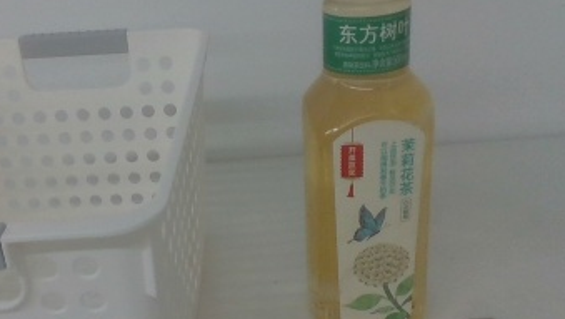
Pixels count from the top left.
From where the picture was taken, point [562, 132] is about 0.656 m away.
Point [147, 50] lies at roughly 0.468 m from the camera.
Point [180, 313] has a depth from the camera of 0.344 m.
